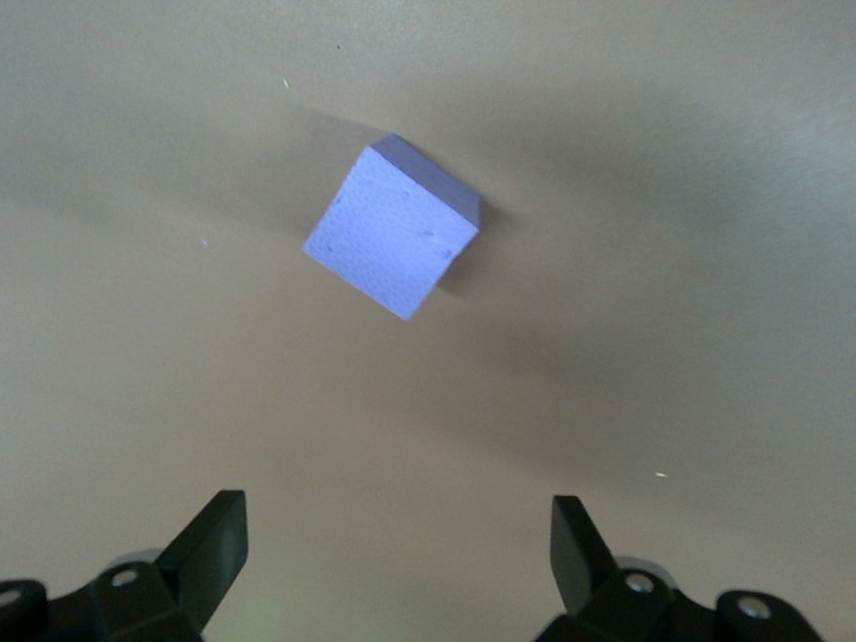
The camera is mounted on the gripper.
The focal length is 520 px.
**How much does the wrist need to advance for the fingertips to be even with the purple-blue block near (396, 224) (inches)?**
About 3.1 in.

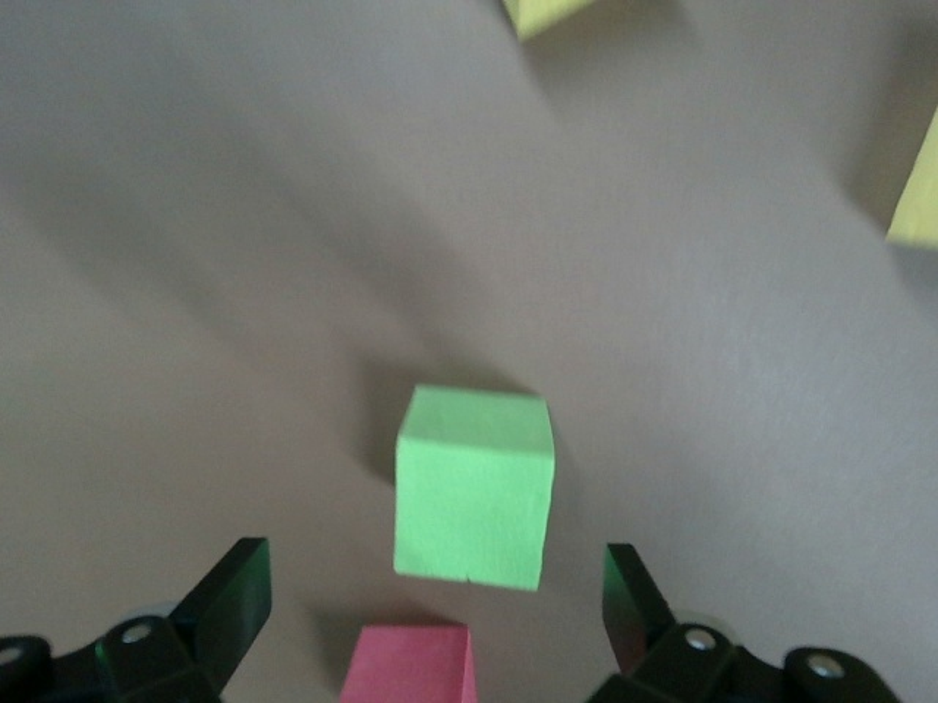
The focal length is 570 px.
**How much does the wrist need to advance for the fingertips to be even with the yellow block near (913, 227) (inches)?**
About 2.8 in.

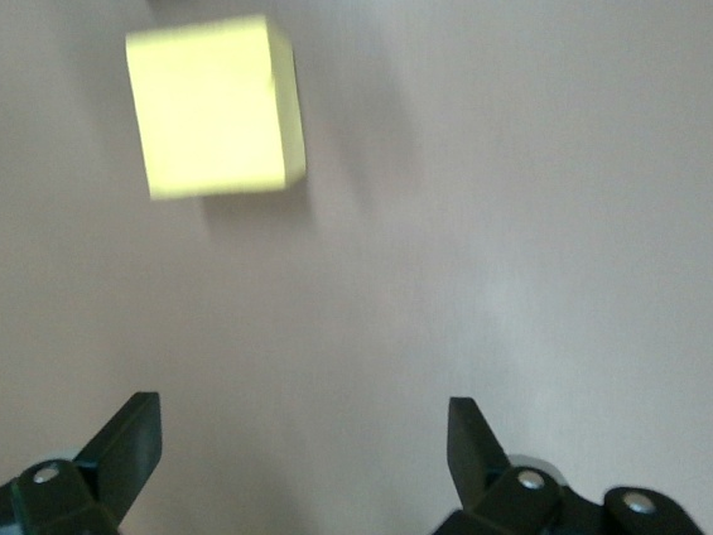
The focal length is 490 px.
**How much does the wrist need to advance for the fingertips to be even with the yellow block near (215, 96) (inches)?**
About 1.6 in.

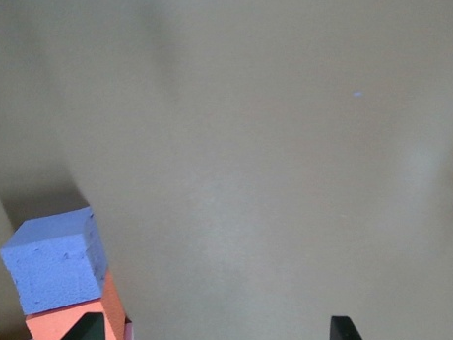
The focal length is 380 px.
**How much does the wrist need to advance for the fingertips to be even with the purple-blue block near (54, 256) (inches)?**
About 4.9 in.

